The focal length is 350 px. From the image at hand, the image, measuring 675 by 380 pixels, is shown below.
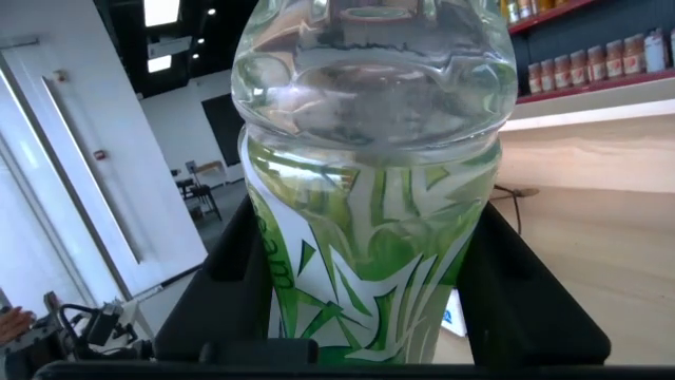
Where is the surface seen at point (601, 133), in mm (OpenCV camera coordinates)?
(485, -102, 630)

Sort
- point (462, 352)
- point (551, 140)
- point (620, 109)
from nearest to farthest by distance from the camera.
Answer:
point (462, 352) < point (620, 109) < point (551, 140)

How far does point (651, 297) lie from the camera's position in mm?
391

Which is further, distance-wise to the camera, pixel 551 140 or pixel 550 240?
pixel 551 140

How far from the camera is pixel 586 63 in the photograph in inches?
64.28

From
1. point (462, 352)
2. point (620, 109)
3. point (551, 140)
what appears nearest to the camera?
point (462, 352)

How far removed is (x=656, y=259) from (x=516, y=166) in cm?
41.0

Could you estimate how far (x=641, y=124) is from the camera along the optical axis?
570 mm

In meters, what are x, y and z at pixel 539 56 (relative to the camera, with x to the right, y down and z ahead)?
(1.106, -0.719, 1.877)

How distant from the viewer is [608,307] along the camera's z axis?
1.309 feet

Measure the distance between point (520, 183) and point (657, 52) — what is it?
1.246m

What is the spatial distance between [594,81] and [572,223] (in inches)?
56.44

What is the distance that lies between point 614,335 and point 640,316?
4.0 centimetres

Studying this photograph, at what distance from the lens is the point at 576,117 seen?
0.573 meters

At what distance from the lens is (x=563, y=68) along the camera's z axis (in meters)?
1.685

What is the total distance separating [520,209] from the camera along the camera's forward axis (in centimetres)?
70.3

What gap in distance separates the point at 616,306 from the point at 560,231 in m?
0.199

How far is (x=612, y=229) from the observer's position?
1.748 ft

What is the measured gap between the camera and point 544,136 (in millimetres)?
731

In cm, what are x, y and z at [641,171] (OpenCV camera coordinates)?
(52.8, -3.1, 59.6)

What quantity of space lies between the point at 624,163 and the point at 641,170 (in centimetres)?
2.7
